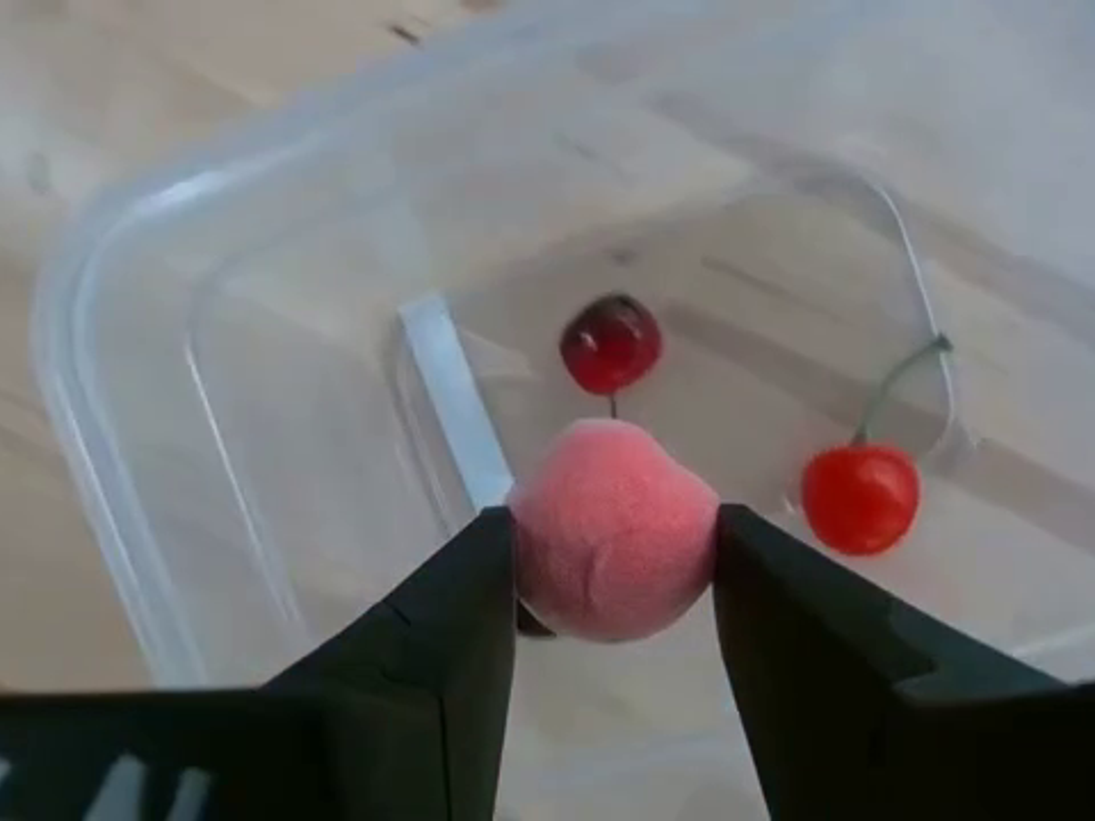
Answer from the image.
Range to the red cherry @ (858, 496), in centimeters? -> The depth is 16.2 cm.
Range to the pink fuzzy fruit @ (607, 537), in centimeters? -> The depth is 9.6 cm.
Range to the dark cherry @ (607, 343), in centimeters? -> The depth is 17.4 cm.
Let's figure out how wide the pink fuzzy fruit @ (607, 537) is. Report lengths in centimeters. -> About 2.7 cm, judging by the image.
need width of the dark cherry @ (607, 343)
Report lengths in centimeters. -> Close to 2.4 cm.
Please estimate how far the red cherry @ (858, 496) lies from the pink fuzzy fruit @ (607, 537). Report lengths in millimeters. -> It's about 89 mm.
